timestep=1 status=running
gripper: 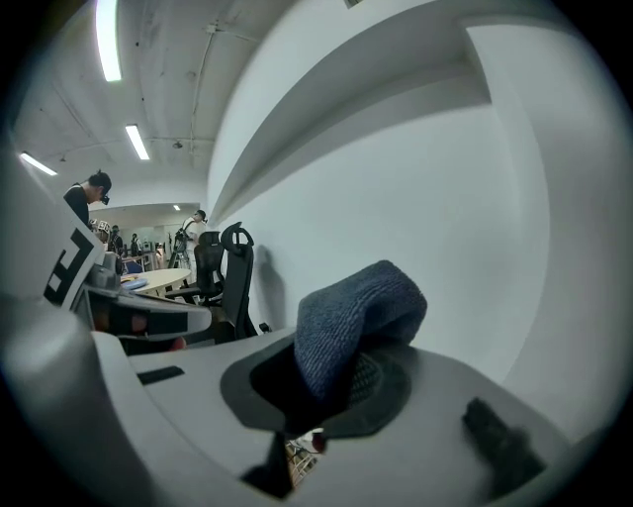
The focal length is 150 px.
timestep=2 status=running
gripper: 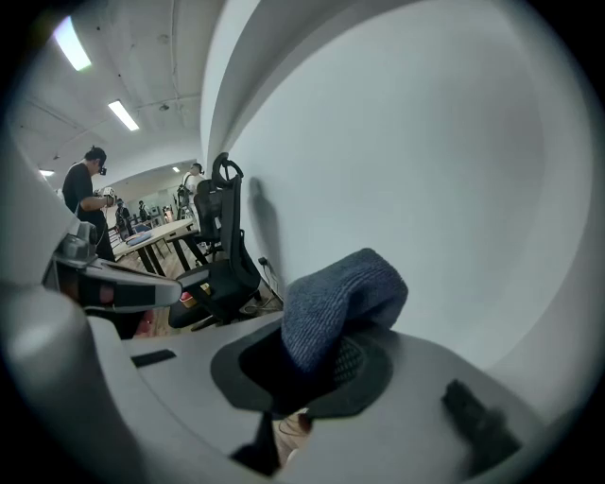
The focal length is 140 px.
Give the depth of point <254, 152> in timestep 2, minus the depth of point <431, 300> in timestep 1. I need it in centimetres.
39.9 cm.

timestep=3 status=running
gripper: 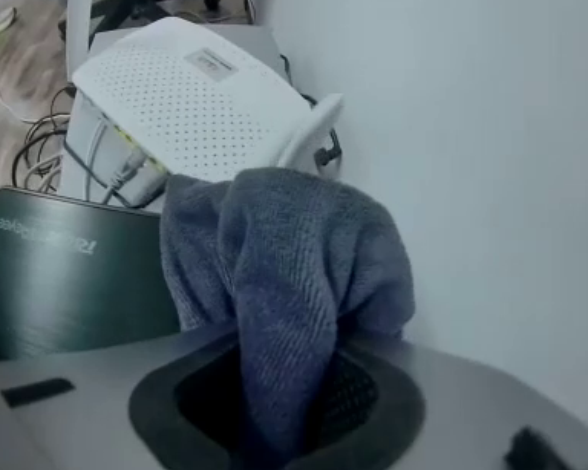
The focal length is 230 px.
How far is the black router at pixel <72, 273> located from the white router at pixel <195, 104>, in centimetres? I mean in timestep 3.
12.8 cm.

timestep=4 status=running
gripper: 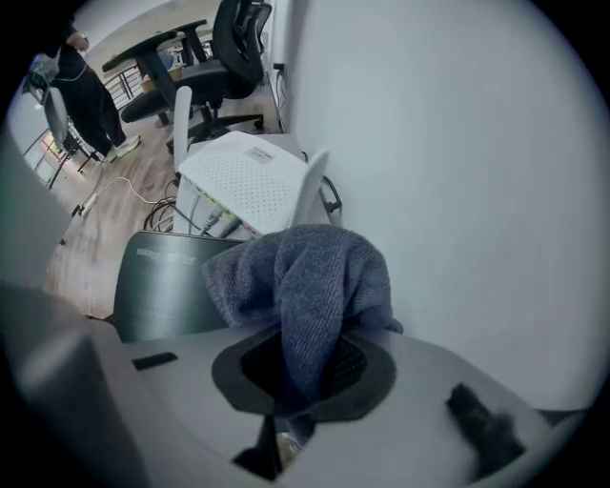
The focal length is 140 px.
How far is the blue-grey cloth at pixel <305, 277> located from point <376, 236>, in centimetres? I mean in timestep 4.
14.8 cm.

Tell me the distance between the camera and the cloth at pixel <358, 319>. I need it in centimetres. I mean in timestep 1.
6.1 cm.

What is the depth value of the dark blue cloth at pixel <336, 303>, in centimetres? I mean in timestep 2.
6.1 cm.

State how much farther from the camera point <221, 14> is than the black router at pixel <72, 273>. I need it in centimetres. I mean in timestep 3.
55.8 cm.

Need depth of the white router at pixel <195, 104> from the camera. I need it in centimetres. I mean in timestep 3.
13.5 cm.

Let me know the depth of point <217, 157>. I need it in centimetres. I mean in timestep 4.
15.9 cm.

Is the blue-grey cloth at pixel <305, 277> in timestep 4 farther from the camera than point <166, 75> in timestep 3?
No.

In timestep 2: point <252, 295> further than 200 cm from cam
No.

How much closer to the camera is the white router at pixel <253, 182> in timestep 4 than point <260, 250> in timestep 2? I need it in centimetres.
92.9 cm.

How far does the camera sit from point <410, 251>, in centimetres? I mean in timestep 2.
24.7 cm.

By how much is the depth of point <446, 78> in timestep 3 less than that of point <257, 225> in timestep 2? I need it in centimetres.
85.4 cm.

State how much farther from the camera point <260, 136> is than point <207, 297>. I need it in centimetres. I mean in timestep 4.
15.0 cm.

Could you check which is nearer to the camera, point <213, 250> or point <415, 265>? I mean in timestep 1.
Point <415, 265>.

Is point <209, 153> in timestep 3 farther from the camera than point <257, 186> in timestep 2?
No.

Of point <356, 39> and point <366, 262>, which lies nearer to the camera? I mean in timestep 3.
Point <366, 262>.

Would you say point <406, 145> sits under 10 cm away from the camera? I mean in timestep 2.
No.

